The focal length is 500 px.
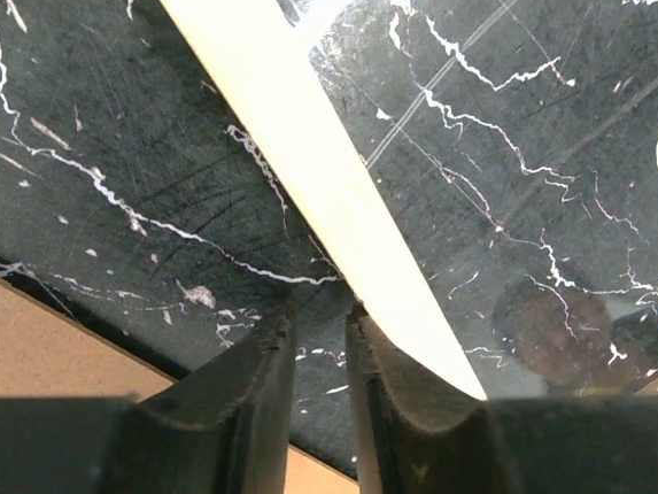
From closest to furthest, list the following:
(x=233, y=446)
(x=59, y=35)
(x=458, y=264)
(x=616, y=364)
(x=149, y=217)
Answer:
(x=233, y=446) → (x=59, y=35) → (x=149, y=217) → (x=458, y=264) → (x=616, y=364)

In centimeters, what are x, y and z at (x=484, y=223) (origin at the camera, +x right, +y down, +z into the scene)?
(4.9, -0.7, 15.8)

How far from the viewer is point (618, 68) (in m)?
0.146

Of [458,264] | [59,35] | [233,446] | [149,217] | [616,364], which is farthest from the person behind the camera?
[616,364]

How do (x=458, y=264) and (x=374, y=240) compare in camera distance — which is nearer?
(x=374, y=240)

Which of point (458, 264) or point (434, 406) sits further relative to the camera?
point (458, 264)

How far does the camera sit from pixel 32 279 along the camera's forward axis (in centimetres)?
12.1

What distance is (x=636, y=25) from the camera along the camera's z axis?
0.462 ft

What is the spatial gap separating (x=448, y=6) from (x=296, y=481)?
0.165m

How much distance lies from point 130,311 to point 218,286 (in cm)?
2.4

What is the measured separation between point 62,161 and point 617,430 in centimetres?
11.5

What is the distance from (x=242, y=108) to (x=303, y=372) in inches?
3.55

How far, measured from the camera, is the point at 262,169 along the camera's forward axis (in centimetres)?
12.6

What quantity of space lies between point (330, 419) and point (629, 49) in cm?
15.3

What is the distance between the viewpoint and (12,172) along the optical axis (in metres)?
0.108

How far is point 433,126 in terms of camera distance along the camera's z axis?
136 millimetres

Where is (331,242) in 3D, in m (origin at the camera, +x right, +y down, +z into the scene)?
(0.001, -0.001, 0.136)

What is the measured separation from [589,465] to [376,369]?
0.062m

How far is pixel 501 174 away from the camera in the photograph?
15.1cm

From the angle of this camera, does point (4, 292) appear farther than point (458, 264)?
No

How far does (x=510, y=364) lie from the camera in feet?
0.648

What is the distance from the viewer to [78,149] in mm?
110

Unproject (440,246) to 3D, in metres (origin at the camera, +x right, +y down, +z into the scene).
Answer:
(0.035, 0.000, 0.157)
